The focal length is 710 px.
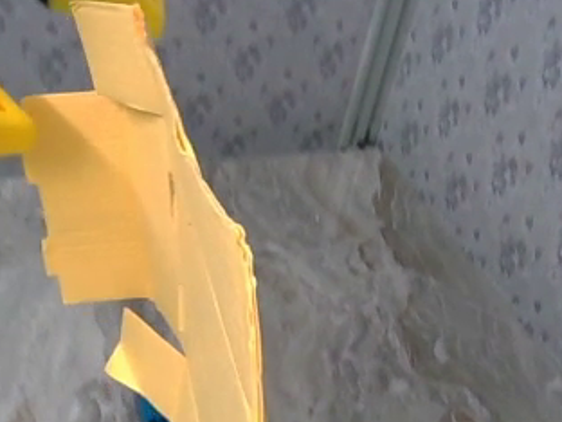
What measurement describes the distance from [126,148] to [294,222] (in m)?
0.542

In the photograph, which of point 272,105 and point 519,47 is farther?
point 272,105

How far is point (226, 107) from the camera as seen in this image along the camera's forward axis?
91.0 centimetres

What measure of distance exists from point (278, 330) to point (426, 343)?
0.147 m

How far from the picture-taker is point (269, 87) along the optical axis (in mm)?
917

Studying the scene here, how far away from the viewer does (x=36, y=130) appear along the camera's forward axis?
0.255 meters

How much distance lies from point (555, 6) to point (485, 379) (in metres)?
0.359

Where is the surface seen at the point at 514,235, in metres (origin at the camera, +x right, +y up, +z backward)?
(0.248, -0.027, -0.758)

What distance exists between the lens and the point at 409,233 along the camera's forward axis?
82.3 centimetres

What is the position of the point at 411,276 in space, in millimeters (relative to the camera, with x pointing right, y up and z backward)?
(140, -72, -761)

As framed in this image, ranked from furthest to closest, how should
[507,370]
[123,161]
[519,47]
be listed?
1. [519,47]
2. [507,370]
3. [123,161]

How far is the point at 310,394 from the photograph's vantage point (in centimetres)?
61.0

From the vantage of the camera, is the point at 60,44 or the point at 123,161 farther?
the point at 60,44

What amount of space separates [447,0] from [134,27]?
2.304 feet

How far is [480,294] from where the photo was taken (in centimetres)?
75.6

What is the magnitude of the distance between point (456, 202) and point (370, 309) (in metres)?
0.207

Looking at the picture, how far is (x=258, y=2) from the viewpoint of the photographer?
0.837 meters

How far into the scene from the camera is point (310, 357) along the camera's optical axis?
0.643 m

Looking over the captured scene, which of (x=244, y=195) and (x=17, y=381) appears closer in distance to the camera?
(x=17, y=381)

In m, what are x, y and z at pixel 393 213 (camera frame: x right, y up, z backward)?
(0.134, -0.004, -0.847)

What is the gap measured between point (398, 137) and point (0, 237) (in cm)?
51.4

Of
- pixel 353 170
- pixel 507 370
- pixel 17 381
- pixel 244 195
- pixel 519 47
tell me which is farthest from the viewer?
pixel 353 170

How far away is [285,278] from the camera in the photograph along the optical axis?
72.3 cm
